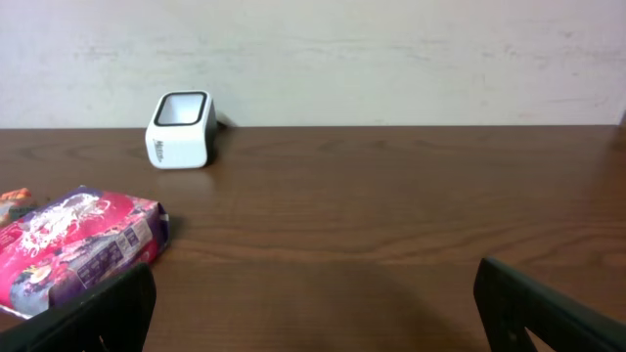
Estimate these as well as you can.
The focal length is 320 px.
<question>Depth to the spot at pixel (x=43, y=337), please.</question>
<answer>About 6 cm</answer>
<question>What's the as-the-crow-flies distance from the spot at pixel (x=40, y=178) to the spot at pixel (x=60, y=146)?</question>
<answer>About 12 cm</answer>
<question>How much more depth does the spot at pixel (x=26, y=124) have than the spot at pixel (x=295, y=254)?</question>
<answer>About 30 cm</answer>
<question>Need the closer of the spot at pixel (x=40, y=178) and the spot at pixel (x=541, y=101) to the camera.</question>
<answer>The spot at pixel (x=40, y=178)</answer>
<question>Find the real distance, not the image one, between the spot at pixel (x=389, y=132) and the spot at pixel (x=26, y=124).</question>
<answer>About 72 cm</answer>
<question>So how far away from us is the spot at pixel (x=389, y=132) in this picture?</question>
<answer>About 58 cm</answer>
